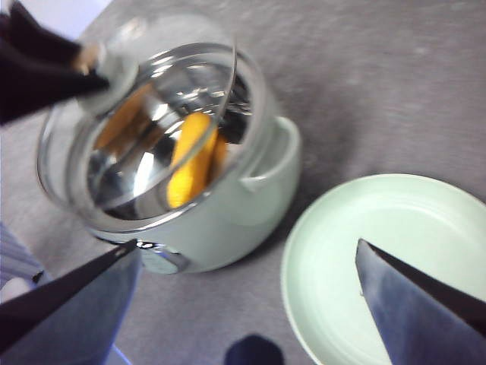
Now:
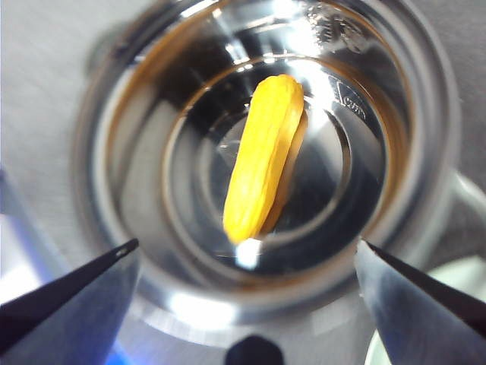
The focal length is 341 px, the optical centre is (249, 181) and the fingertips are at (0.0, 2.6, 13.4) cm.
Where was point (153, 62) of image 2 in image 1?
[121, 115]
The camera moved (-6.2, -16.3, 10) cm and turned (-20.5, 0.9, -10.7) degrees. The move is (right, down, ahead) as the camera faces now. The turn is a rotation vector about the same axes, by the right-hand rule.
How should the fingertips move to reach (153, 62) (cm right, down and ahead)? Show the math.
Match in image 1: (121, 115)
Lens distortion: small
With the camera's turn undone = (121, 115) rotated by (20.5, -0.9, 10.7) degrees = (123, -57)
Disparity in y = -57 - 62 = -119 px
Pixels from centre = -57 - 181 = -238 px
Depth = (focal length * move down - pixels from centre * move ahead) / disparity = (341 * (-16.3) - (-238) * 10) / (-119) = (-5558.3 - (-2380)) / (-119) = -3178.3 / (-119) = 26.7 cm
Right of the camera = (x - centre x) * depth / focal length = (153 - 249) * 26.7 / 341 = -7.5 cm
Down from the camera = (y - centre y) * depth / focal length = (62 - 181) * 26.7 / 341 = -9.3 cm
From the fingertips = (right, down, depth) - fingertips = (-7.5, -9.3, 26.7) - (0.0, 2.6, 13.4) = (-7.5, -11.9, 13.3) cm
Would closing now pinch that exact spot? no
